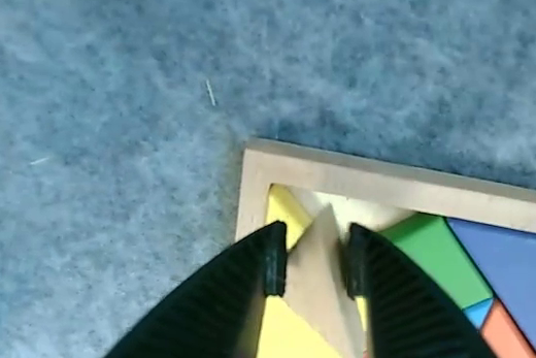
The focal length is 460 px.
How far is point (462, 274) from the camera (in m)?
0.145
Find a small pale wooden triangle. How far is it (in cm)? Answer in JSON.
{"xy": [311, 270], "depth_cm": 11.8}
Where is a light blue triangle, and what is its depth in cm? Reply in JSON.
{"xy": [483, 306], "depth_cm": 15.0}
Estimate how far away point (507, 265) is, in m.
0.142
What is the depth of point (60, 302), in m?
0.178
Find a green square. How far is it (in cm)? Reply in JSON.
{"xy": [424, 236], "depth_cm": 14.0}
